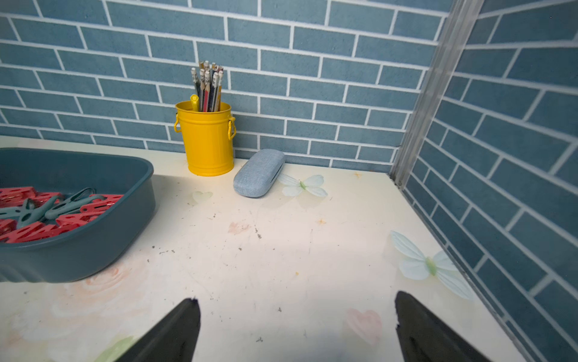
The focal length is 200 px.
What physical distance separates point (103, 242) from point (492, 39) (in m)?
0.600

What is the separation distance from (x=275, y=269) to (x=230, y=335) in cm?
8.3

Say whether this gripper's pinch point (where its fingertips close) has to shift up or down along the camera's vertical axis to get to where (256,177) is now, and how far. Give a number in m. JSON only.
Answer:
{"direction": "up", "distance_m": 0.068}

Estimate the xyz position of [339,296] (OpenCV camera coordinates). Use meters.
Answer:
(0.055, 0.118, 0.237)

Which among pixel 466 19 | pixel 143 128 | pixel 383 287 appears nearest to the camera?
pixel 383 287

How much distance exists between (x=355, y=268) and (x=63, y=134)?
711 millimetres

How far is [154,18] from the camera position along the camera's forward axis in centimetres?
38.2

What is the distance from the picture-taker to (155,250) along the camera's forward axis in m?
0.260

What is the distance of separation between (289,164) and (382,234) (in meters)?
0.253

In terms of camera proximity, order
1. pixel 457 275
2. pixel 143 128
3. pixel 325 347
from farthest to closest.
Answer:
pixel 143 128 → pixel 457 275 → pixel 325 347

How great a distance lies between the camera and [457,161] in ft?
1.263

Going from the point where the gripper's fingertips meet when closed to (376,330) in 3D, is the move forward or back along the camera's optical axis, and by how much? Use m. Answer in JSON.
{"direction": "forward", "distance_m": 0.116}

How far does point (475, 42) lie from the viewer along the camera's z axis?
1.160 ft

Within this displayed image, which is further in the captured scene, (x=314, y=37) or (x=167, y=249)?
(x=314, y=37)

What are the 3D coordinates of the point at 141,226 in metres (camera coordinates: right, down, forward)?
(-0.204, 0.049, 0.274)

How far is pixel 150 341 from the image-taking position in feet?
0.230

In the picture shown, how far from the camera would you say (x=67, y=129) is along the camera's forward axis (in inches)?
19.11

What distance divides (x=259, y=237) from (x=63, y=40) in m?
0.532

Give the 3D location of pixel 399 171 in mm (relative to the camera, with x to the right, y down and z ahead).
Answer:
(268, -38, 507)

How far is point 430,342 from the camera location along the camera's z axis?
0.065 meters

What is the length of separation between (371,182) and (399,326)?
15.86 inches

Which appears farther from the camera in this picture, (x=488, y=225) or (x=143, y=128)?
(x=143, y=128)

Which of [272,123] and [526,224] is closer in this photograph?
[526,224]

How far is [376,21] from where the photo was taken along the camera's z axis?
38.5 centimetres

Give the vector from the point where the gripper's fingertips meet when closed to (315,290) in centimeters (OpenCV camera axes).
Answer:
(2.8, 6.2, 14.5)

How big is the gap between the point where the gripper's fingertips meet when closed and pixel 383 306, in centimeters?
18.9

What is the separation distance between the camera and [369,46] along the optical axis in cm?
40.5
